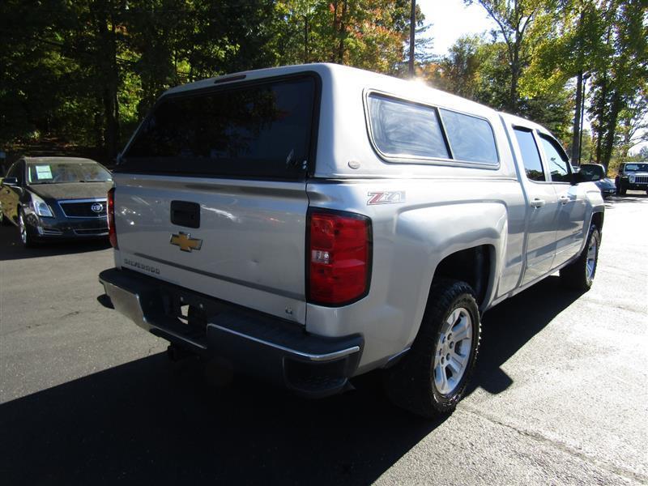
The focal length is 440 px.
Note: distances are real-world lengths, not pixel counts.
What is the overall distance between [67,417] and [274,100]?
7.44 feet

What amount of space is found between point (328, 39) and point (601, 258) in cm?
1866

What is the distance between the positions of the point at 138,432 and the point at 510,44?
29048 mm

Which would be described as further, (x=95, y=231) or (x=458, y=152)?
(x=95, y=231)

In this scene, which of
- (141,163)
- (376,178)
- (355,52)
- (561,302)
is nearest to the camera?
(376,178)

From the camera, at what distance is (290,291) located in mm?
2125

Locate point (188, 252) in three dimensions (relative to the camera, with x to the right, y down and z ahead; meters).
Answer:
(-0.79, 0.05, 2.59)

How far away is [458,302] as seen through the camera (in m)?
2.68

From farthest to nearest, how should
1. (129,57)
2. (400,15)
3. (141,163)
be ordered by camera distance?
1. (400,15)
2. (129,57)
3. (141,163)

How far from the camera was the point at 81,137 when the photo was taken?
91.5 ft

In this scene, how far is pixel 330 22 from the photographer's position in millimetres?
22125

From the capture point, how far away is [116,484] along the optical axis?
2.17m

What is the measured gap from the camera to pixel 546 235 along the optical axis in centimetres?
396

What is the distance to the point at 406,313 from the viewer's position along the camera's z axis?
228 cm

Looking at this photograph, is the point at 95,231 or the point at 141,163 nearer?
the point at 141,163

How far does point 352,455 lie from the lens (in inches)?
95.6

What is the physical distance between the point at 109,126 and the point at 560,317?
726 inches

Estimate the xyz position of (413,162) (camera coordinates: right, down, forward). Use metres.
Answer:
(0.50, -0.45, 2.48)

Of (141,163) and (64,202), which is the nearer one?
(141,163)

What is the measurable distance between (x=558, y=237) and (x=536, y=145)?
91cm

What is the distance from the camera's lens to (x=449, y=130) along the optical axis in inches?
117

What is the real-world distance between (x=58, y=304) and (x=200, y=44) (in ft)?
46.6

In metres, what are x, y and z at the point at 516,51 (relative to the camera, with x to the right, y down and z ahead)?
(10.67, -10.62, 24.66)
